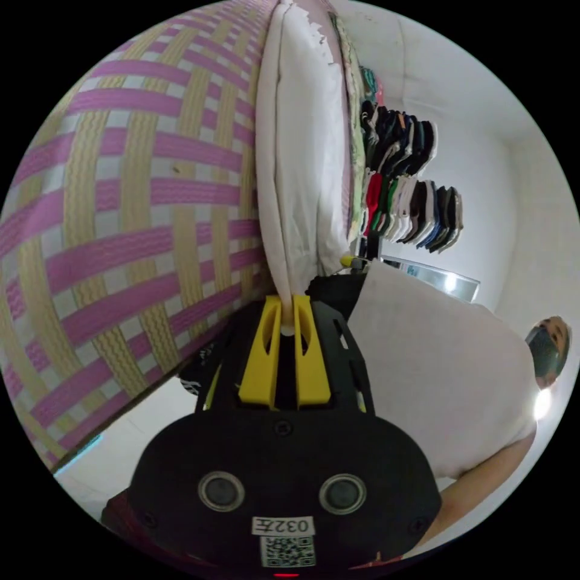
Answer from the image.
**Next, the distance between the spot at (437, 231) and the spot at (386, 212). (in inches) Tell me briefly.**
The spot at (437, 231) and the spot at (386, 212) sit about 10.3 inches from each other.

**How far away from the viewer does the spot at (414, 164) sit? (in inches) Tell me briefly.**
The spot at (414, 164) sits 23.8 inches from the camera.

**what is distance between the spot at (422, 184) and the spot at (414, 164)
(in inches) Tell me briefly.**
distance from the spot at (422, 184) to the spot at (414, 164) is roughly 9.1 inches

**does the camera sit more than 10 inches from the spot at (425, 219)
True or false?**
True

